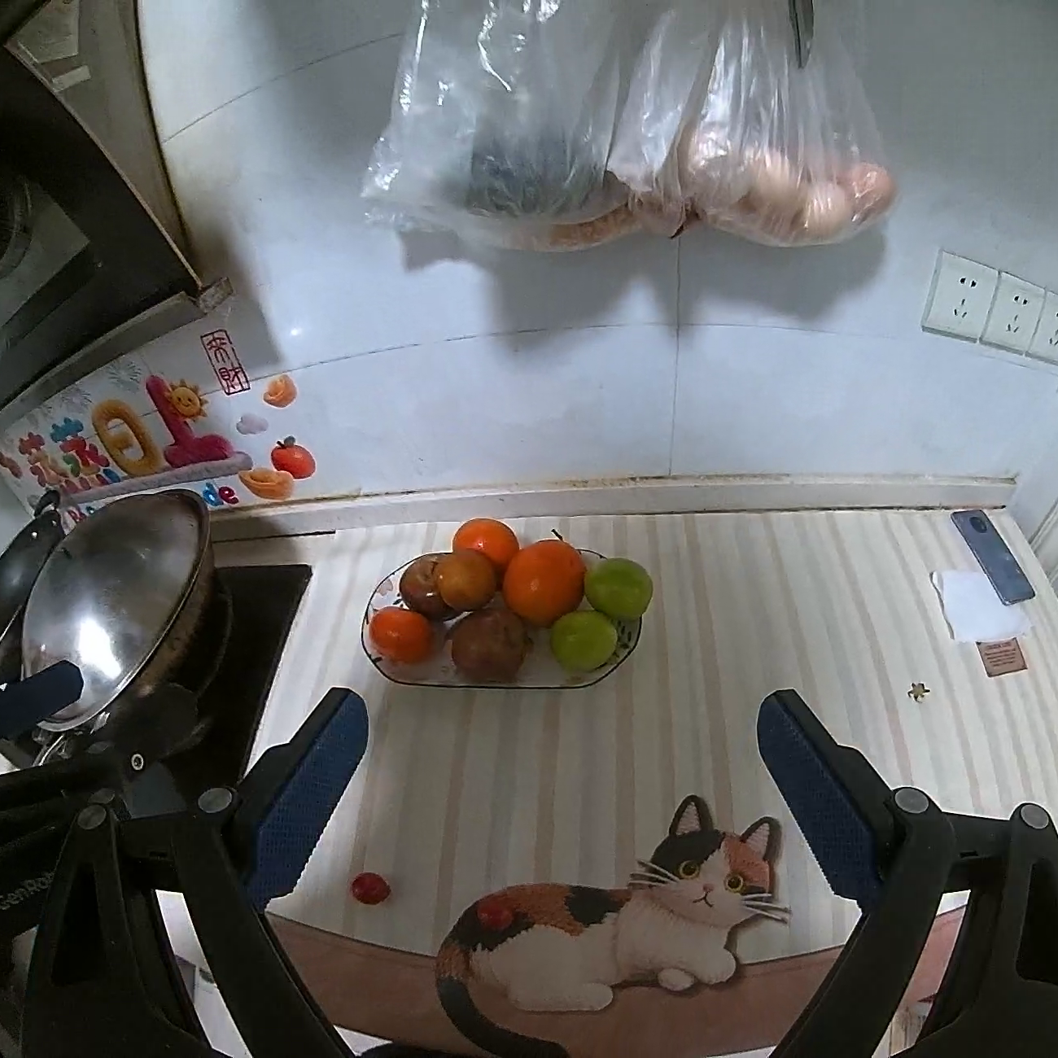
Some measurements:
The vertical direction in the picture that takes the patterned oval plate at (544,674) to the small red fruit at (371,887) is down.
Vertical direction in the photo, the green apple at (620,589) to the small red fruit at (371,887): down.
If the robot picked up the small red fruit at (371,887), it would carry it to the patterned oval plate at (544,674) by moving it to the right in the frame.
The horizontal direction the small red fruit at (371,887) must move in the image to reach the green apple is right.
